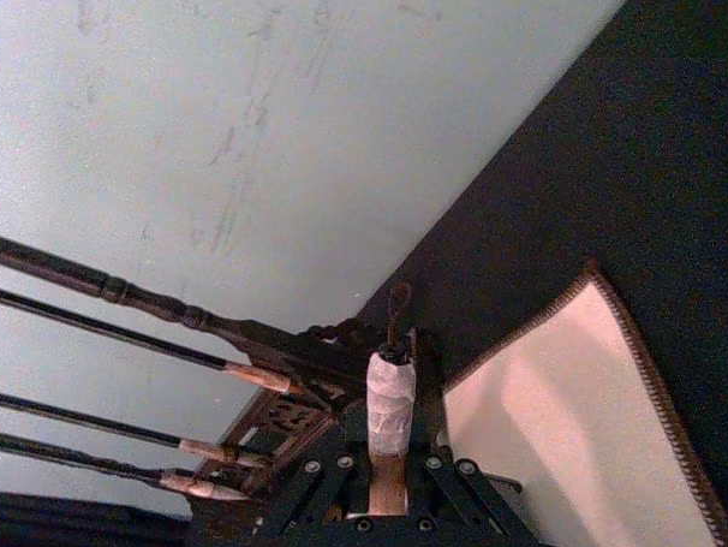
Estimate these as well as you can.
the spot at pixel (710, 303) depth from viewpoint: 0.17 m
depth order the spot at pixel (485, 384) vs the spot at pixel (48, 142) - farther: the spot at pixel (48, 142)
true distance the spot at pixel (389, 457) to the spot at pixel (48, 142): 0.36 m
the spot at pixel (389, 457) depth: 0.14 m
